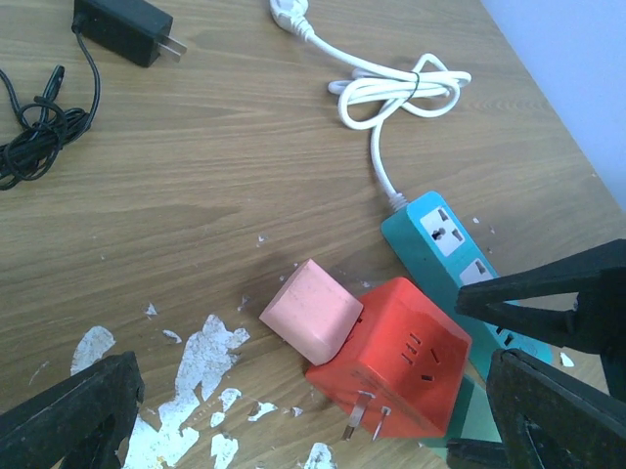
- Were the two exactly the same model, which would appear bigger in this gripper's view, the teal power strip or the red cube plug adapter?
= the red cube plug adapter
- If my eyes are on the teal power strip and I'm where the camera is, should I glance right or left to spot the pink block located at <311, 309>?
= left
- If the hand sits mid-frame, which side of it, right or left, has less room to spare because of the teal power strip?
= right
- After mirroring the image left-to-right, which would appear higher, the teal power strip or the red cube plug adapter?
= the teal power strip
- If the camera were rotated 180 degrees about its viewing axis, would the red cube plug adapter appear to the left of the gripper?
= yes
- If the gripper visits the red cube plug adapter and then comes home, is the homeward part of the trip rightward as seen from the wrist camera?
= no
